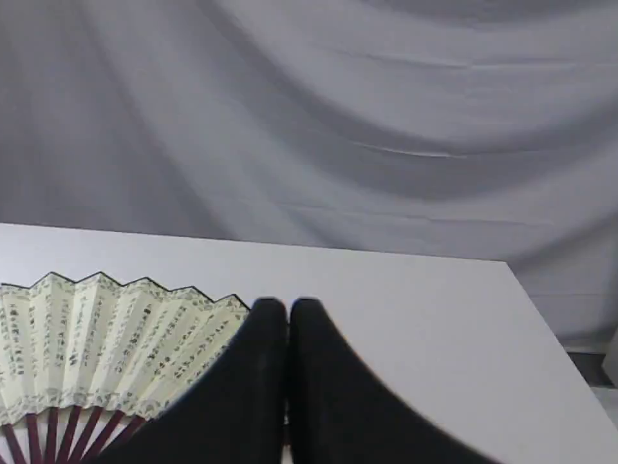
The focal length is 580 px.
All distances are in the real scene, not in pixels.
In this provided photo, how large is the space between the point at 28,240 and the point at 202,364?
327mm

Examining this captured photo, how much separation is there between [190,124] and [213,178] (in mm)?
159

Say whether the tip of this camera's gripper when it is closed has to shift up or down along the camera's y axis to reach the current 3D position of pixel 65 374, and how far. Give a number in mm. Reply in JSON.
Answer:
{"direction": "down", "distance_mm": 113}

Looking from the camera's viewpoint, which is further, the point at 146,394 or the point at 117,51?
the point at 117,51

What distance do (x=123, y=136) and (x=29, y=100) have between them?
0.243 m

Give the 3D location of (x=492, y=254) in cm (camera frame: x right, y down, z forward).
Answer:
(53.4, 6.4, 175.2)

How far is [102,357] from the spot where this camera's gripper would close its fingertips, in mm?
524

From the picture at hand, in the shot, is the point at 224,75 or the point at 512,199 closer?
the point at 224,75

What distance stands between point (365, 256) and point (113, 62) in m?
0.950

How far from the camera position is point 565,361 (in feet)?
2.241

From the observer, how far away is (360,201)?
1672 mm

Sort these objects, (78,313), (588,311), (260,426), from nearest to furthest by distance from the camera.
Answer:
(260,426) < (78,313) < (588,311)

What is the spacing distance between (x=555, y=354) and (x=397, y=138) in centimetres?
98.4

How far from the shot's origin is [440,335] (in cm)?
69.5

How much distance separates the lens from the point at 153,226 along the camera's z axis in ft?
5.324

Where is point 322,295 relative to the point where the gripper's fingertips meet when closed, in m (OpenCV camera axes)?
(0.020, 0.055, 0.614)

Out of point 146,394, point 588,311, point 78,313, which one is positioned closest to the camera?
point 146,394

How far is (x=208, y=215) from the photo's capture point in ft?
5.344

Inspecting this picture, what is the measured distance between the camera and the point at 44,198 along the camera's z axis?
158.6 centimetres

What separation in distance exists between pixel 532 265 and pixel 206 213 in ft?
3.161

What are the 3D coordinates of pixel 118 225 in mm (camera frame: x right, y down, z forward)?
(-527, -19, 1617)

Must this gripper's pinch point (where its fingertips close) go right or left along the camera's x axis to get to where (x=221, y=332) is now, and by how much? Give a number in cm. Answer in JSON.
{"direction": "left", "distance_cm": 9.1}

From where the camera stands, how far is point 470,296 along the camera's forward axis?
774mm

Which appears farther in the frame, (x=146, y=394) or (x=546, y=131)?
(x=546, y=131)

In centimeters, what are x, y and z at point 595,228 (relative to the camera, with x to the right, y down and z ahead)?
(81.8, -1.2, 172.5)

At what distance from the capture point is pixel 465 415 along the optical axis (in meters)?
0.591

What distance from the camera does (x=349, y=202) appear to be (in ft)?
5.484
